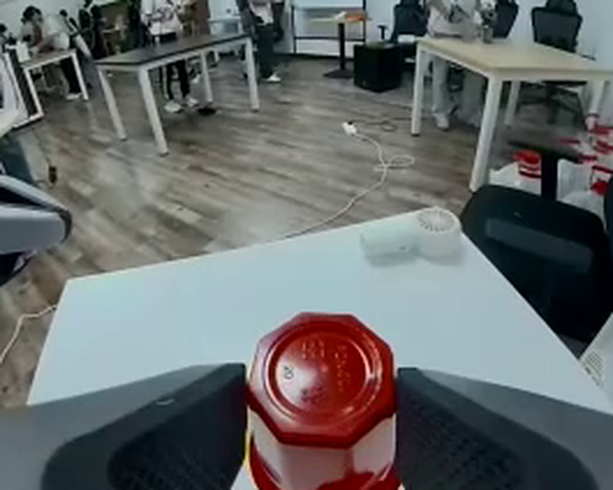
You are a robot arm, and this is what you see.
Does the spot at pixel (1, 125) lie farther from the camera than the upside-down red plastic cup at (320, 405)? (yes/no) Yes
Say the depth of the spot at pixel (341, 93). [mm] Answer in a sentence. From the viewpoint of this photo, the spot at pixel (341, 93) is 3552 mm away.
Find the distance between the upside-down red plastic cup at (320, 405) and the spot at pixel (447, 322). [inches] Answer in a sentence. The direct distance between the upside-down red plastic cup at (320, 405) and the spot at pixel (447, 322) works out to 13.1 in.
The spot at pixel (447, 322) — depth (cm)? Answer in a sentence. The range from the camera to the spot at pixel (447, 322) is 39.4 cm.
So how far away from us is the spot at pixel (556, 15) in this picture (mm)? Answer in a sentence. From the lens, the spot at pixel (556, 15) is about 2395 mm away.
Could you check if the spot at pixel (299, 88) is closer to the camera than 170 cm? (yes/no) No
